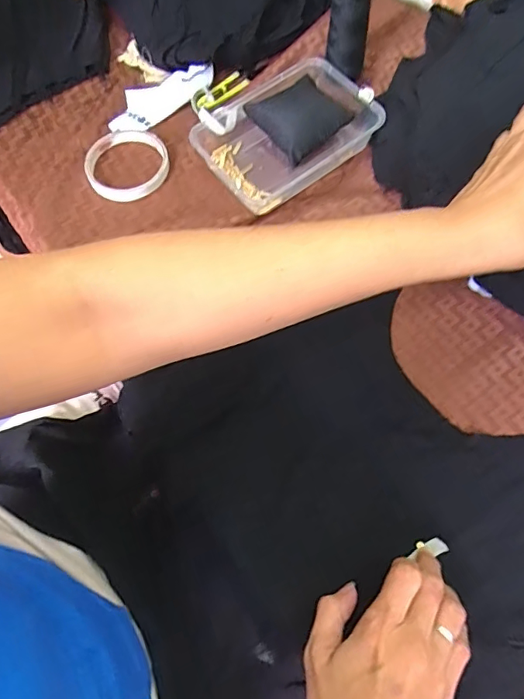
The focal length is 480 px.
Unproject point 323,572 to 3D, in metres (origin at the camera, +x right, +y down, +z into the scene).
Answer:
(0.055, 0.197, 0.429)

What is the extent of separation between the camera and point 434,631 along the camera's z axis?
1.045 ft

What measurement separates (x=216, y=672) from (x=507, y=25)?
2.026 feet

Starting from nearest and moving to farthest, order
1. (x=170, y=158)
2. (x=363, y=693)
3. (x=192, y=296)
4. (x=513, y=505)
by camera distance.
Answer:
(x=192, y=296) → (x=363, y=693) → (x=513, y=505) → (x=170, y=158)

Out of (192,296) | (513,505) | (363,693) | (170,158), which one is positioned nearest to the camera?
(192,296)

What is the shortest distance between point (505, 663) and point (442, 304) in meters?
0.297

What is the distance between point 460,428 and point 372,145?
11.61 inches

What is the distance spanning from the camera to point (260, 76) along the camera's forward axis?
1.736 feet

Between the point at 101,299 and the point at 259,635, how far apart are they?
0.344 metres

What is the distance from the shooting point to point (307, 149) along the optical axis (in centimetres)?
50.2

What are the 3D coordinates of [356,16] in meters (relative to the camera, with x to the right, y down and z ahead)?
(0.095, -0.334, 0.486)

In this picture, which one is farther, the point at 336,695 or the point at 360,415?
the point at 360,415

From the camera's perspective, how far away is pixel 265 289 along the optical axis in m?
0.273

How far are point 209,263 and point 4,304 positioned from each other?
0.104m

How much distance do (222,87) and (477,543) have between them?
1.723 ft

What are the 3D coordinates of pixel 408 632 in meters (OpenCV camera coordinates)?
(0.094, 0.182, 0.311)

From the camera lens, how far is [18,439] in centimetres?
48.4

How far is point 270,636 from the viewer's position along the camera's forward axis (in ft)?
1.418

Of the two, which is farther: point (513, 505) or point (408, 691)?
point (513, 505)

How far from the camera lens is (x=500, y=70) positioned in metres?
0.401

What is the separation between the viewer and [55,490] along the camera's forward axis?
18.54 inches

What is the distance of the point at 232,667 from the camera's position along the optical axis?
1.405 feet

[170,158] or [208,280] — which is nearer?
[208,280]
